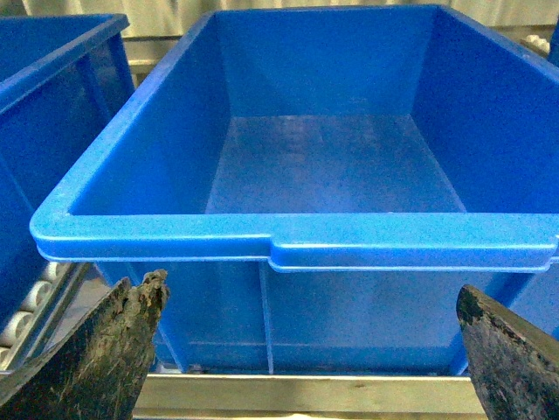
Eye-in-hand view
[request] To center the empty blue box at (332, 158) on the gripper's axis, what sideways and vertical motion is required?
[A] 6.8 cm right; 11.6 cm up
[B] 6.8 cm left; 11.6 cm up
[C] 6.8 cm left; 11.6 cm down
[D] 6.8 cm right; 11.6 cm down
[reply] [D]
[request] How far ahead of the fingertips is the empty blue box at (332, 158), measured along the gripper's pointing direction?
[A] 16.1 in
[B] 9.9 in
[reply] [A]
